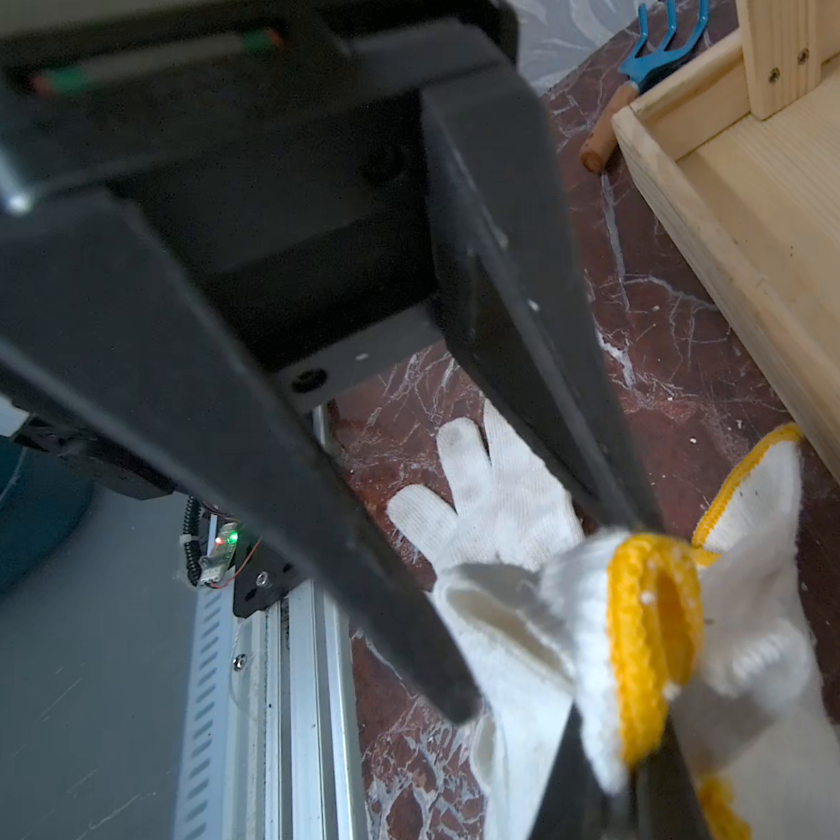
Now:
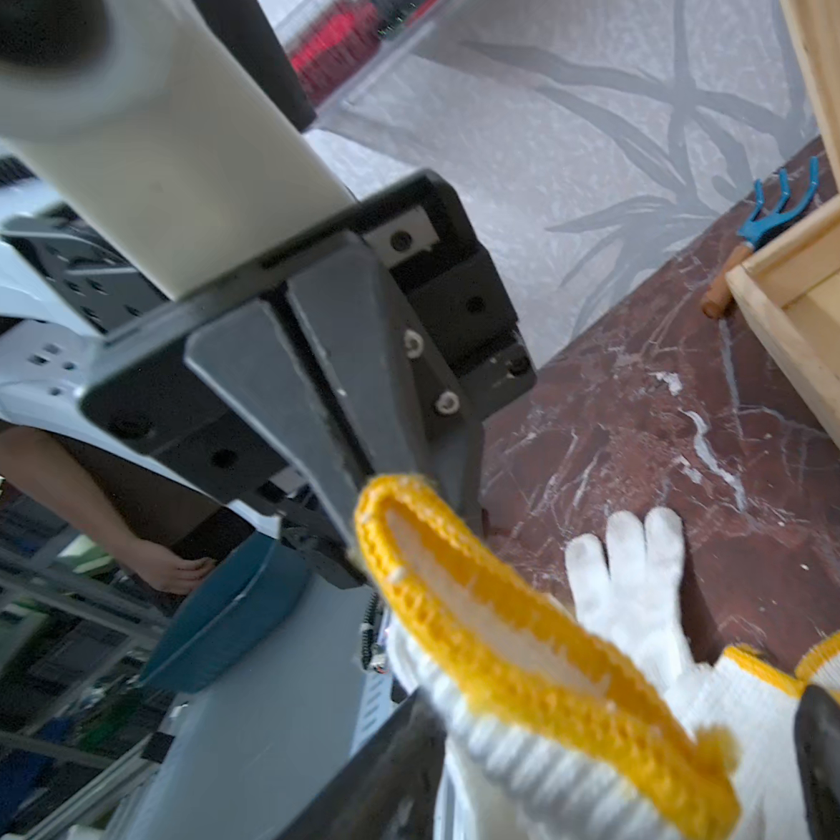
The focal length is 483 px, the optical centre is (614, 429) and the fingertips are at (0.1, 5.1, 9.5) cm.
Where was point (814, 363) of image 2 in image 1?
[712, 225]
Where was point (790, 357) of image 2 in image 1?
[686, 218]
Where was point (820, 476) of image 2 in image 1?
[708, 350]
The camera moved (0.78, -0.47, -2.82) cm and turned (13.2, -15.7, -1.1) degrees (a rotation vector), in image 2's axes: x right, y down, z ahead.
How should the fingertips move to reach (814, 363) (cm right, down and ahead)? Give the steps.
In image 1: (712, 225)
Lens distortion: small
Corrected for the turn = (712, 225) rotated by (-13.2, 15.7, 1.1) degrees = (853, 337)
Parallax in x = 853 - 814 = 39 px
Pixels from centre = 853 - 614 = 239 px
Depth = (focal length * move right - pixels from centre * move ahead) / parallax = (483 * 0.78 - 239 * (-2.82)) / 39 = (376.74 - (-673.98)) / 39 = 1050.72 / 39 = 26.9 cm
Right of the camera ≈ 11.2 cm
Down from the camera ≈ -3.4 cm
Offset = (right, down, depth) - fingertips = (11.2, -3.4, 26.9) - (0.1, 5.1, 9.5) = (11.1, -8.5, 17.4) cm
Between the fingers? no
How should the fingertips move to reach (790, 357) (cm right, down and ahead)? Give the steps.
In image 1: (686, 218)
Lens distortion: small
Corrected for the turn = (686, 218) rotated by (-13.2, 15.7, 1.1) degrees = (824, 332)
Parallax in x = 824 - 790 = 34 px
Pixels from centre = 824 - 614 = 210 px
Depth = (focal length * move right - pixels from centre * move ahead) / parallax = (483 * 0.78 - 210 * (-2.82)) / 34 = (376.74 - (-592.2)) / 34 = 968.94 / 34 = 28.5 cm
Right of the camera ≈ 10.4 cm
Down from the camera ≈ -4.0 cm
Offset = (right, down, depth) - fingertips = (10.4, -4.0, 28.5) - (0.1, 5.1, 9.5) = (10.3, -9.1, 19.0) cm
Between the fingers? no
